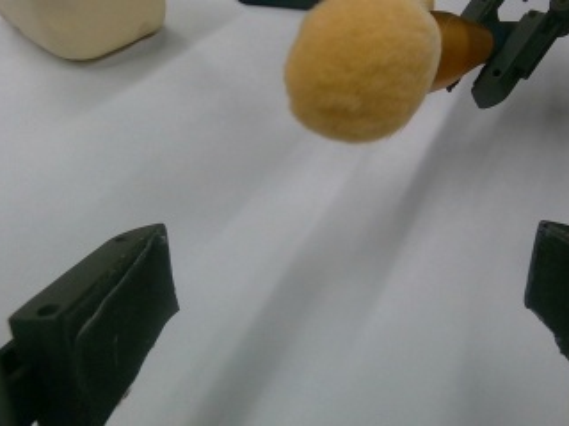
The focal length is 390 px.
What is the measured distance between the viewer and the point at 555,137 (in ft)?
0.887

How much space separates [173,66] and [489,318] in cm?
23.8

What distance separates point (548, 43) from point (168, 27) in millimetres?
237

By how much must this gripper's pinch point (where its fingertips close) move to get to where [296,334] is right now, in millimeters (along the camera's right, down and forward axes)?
(-12, 45, 54)

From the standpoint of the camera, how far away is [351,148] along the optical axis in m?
0.235

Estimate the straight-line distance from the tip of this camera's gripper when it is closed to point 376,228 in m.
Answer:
0.097

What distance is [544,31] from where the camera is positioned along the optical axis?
0.157 meters

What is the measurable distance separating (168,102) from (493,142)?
0.216 m

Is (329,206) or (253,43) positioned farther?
(253,43)

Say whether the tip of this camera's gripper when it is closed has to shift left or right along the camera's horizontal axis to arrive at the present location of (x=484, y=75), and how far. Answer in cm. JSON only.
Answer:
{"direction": "right", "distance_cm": 7.0}

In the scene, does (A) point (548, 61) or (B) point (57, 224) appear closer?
(B) point (57, 224)

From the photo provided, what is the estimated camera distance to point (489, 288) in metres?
0.191

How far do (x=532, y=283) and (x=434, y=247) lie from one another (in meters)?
0.121

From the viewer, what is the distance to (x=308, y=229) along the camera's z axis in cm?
19.7

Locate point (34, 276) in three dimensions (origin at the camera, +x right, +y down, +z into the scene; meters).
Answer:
(-0.104, 0.026, 0.167)

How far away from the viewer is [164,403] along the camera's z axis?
0.146m

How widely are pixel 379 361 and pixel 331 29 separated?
13.2 cm

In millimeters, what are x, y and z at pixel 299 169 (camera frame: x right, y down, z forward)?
(9, -25, 220)

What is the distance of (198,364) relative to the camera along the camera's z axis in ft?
0.509

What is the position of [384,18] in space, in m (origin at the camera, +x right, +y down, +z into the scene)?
(0.029, -0.057, 0.110)

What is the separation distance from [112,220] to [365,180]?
134 millimetres

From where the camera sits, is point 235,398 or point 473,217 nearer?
point 235,398

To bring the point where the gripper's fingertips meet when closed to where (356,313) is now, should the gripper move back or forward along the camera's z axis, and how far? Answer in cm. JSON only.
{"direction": "forward", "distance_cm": 6.3}

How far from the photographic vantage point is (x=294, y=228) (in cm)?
19.7

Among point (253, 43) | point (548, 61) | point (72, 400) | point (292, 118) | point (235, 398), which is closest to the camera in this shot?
point (72, 400)

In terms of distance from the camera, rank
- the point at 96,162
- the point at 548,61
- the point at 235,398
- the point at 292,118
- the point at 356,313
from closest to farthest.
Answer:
the point at 235,398 → the point at 356,313 → the point at 96,162 → the point at 292,118 → the point at 548,61

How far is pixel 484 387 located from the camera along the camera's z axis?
0.162 metres
